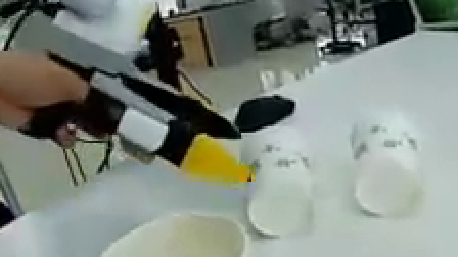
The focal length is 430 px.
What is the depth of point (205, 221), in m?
0.21
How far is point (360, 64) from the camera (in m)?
0.88
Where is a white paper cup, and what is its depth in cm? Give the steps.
Pixel: (279, 204)
Endpoints: (251, 183), (312, 177)
Span in the image = sqrt((312 - 251)^2 + (183 - 177)^2) = 61 px
Physical span ≈ 5.1 cm
Depth = focal length * physical span / span in the image = 430 * 5.1 / 61 = 36.0 cm
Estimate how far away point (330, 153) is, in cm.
50.2
